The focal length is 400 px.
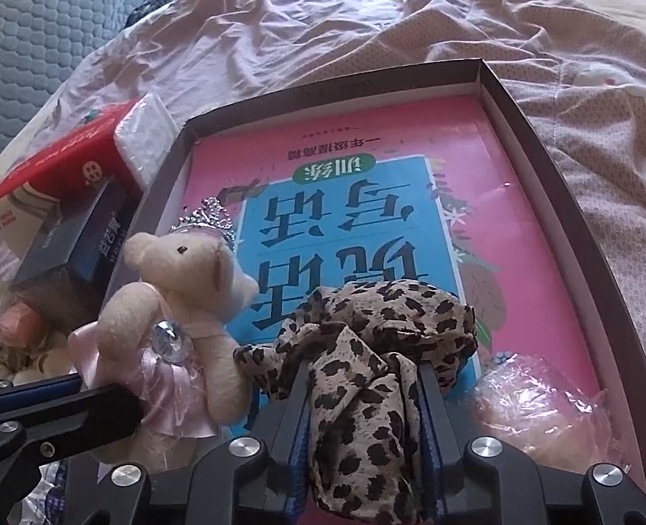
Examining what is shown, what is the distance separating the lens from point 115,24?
1.05m

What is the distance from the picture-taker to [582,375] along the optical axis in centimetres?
12.8

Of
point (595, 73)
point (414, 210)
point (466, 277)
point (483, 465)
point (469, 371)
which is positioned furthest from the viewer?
point (595, 73)

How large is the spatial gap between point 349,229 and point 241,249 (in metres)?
0.06

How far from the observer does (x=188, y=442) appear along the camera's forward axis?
0.426 ft

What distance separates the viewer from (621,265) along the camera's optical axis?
146mm

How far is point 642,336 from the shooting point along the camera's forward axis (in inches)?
4.65

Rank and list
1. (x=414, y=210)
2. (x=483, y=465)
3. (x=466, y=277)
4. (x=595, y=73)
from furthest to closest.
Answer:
(x=595, y=73) → (x=414, y=210) → (x=466, y=277) → (x=483, y=465)

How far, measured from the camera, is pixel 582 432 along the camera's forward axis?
0.09 m

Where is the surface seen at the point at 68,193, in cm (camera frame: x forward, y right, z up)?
(23.5, -17.9, 4.8)

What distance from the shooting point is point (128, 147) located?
0.22 metres

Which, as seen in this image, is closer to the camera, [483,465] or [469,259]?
[483,465]

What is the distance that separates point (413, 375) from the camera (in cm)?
10.4

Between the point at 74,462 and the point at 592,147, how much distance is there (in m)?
0.31

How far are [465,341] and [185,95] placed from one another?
0.41 meters

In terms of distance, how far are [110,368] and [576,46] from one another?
422mm

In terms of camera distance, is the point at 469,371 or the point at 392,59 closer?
the point at 469,371

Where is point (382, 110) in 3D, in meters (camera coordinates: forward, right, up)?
(0.266, 0.040, 0.108)

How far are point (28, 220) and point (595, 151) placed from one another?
398 millimetres

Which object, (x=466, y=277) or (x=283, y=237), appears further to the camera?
(x=283, y=237)

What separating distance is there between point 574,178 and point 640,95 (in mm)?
100

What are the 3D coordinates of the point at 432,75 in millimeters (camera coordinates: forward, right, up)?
(249, 73, 132)

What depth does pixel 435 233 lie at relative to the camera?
0.19 m
